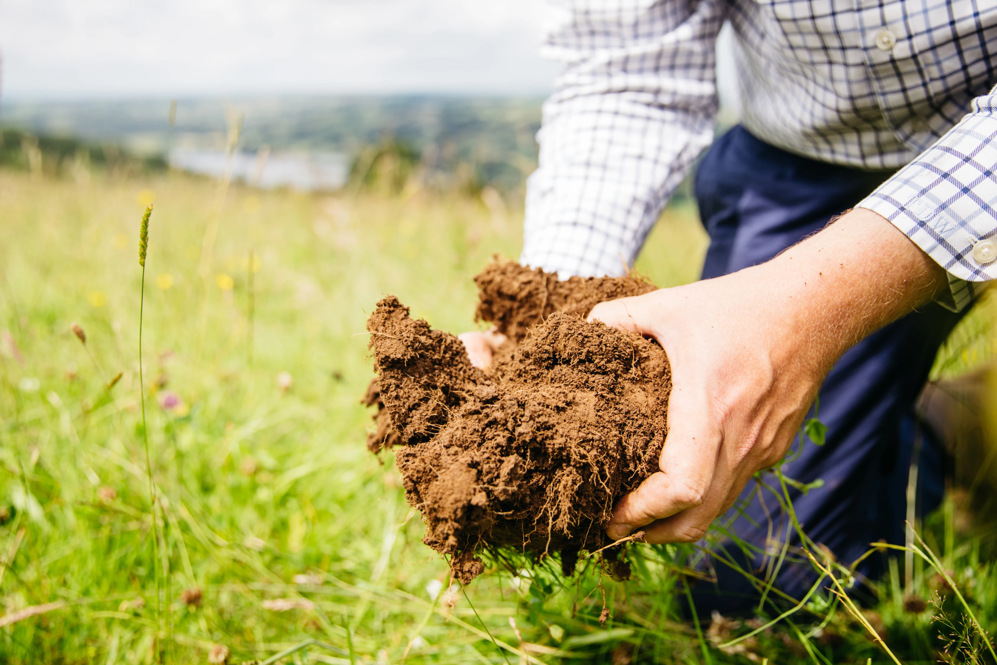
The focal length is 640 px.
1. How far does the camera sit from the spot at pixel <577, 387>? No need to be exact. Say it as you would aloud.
Three hundred thirty-one millimetres
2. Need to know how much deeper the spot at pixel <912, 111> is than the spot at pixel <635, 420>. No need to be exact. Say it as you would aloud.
One hundred thirty-two millimetres
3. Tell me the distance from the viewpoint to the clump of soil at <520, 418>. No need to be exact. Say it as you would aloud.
Three hundred seven millimetres
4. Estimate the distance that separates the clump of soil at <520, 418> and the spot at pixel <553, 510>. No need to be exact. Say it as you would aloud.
Forty-six millimetres
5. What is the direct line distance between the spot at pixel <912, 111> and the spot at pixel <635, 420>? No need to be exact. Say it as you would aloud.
Three hundred thirty-one millimetres
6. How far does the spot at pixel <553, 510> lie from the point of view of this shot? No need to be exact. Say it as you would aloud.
Three hundred three millimetres
